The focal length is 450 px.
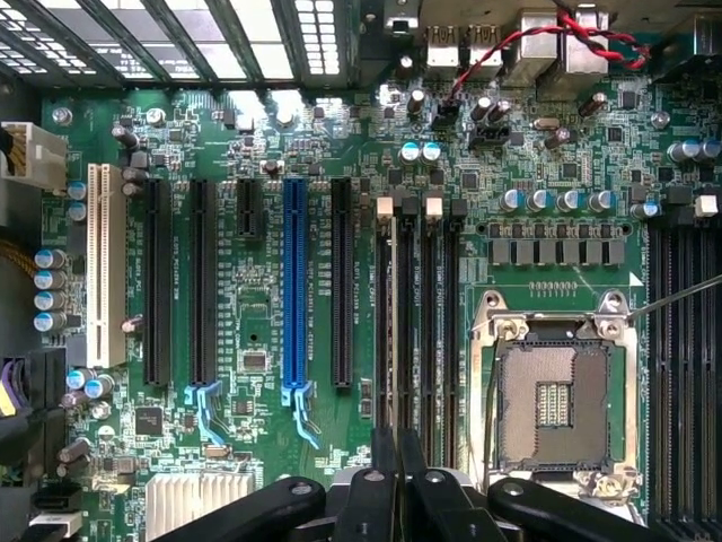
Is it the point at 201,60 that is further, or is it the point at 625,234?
the point at 625,234

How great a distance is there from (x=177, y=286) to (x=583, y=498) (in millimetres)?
204

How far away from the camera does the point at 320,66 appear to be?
18.0 cm

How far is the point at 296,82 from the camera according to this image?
196 millimetres

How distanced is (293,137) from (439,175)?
0.223 ft

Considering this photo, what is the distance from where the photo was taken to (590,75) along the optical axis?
174 millimetres

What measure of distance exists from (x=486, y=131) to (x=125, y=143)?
0.159 m

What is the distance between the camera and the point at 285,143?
0.658ft

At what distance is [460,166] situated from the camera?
7.91 inches

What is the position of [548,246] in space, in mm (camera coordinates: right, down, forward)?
(84, -13, 196)

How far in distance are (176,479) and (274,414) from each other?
2.00 inches

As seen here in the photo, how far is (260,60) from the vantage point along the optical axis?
0.178 m

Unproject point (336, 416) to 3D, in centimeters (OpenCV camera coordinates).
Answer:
(-1.1, 6.3, 19.9)

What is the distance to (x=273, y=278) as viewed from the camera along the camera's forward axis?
0.200 meters

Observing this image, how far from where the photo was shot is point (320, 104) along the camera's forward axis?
201 millimetres

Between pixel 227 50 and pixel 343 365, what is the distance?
0.447 feet

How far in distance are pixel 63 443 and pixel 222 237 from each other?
11.6 centimetres

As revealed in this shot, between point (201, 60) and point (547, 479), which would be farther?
point (547, 479)

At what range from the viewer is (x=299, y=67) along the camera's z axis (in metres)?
0.182

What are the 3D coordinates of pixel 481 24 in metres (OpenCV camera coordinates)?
(0.050, -0.104, 0.182)

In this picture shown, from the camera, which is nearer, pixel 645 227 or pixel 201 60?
pixel 201 60
